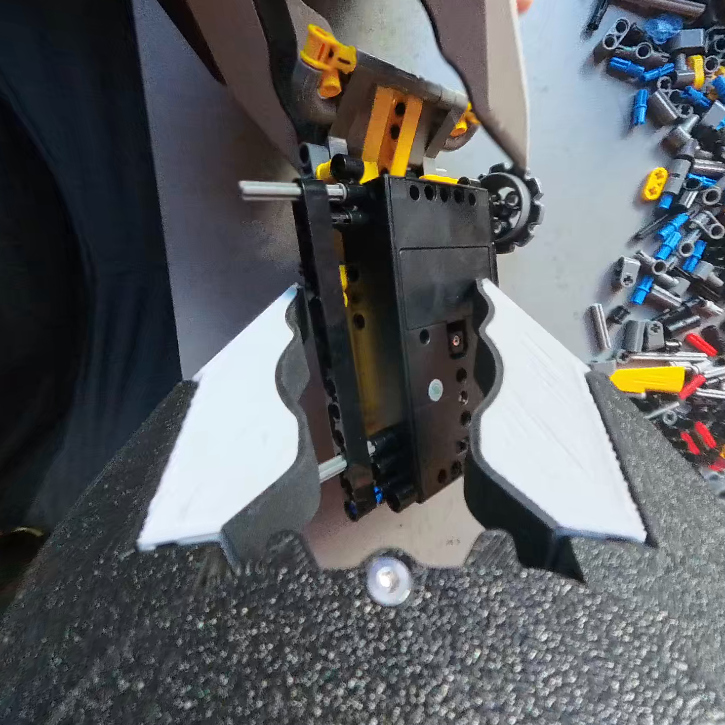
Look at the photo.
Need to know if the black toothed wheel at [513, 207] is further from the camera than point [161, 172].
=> No.
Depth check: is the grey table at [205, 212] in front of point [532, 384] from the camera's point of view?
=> No.
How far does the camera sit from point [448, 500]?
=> Approx. 221 millimeters.
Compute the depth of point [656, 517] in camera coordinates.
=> Approx. 63 millimeters.
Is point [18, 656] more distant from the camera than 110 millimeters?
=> No.
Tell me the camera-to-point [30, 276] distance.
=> Approx. 259 millimeters.
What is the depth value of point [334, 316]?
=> Approx. 120 millimeters.
